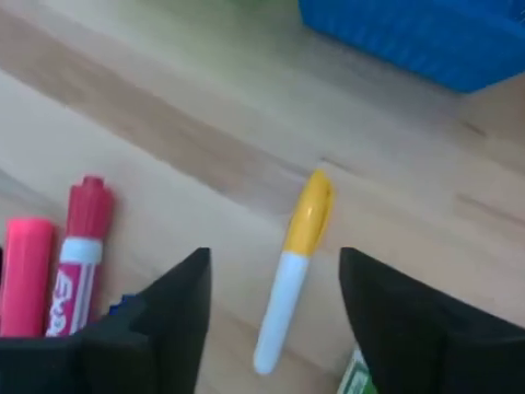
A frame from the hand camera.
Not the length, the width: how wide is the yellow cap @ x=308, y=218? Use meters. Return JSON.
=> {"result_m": 0.015}
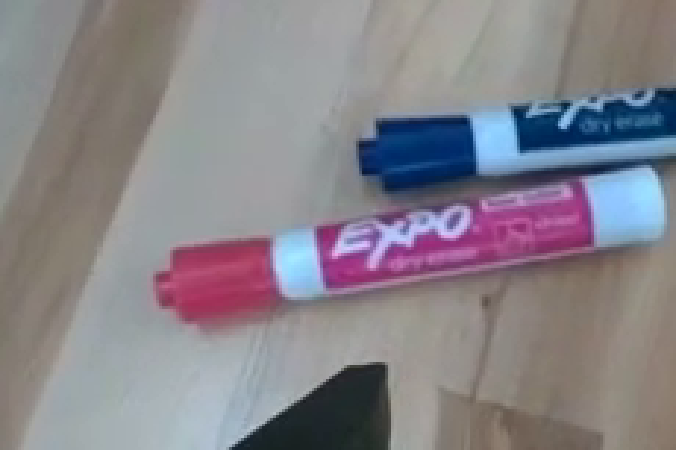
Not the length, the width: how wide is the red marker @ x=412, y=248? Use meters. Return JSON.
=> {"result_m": 0.017}
